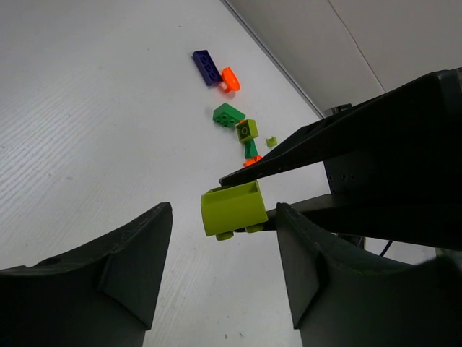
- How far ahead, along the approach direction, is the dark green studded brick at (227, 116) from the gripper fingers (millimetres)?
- The approach depth from the fingertips to the dark green studded brick at (227, 116) is about 293 millimetres.
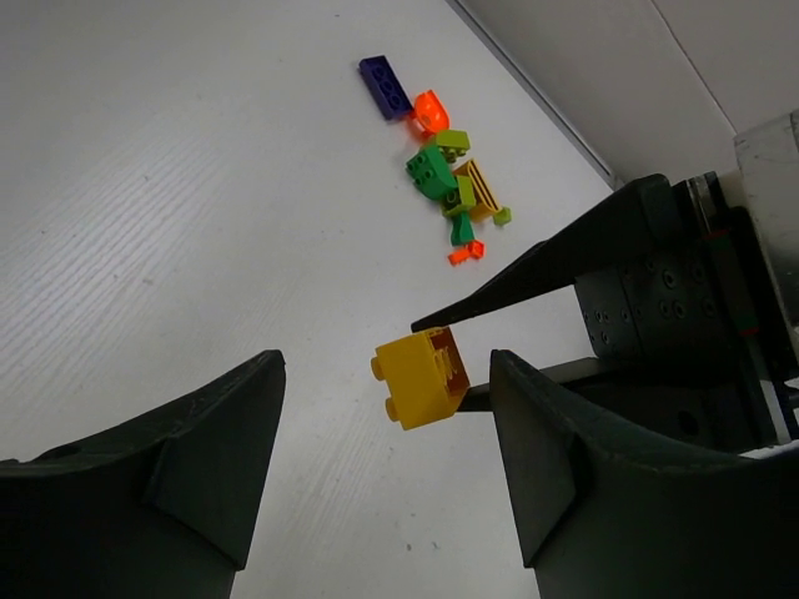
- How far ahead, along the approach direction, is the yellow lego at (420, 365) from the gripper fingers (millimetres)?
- The approach depth from the fingertips to the yellow lego at (420, 365) is about 11 millimetres.
